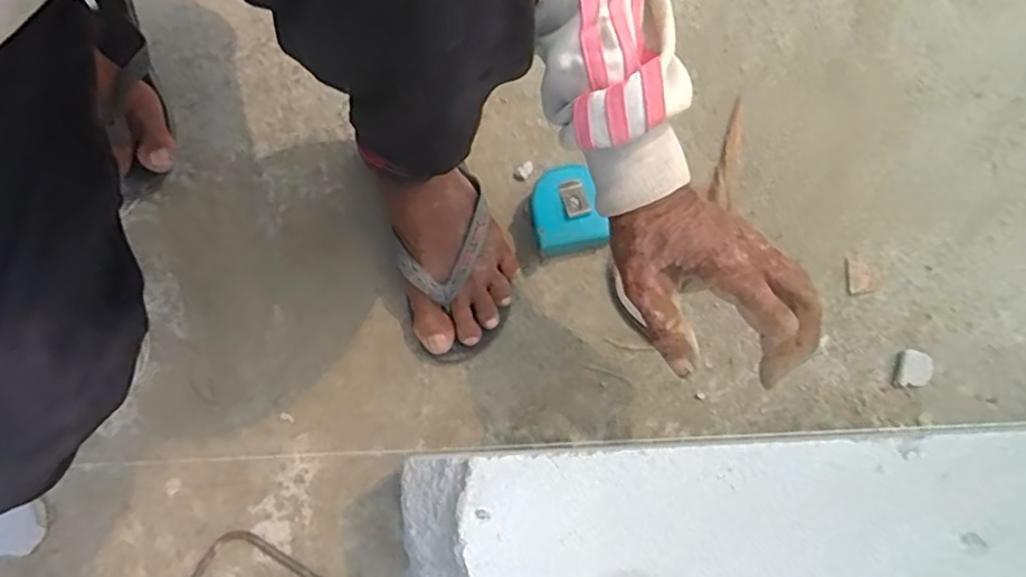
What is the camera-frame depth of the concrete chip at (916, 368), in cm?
59.5
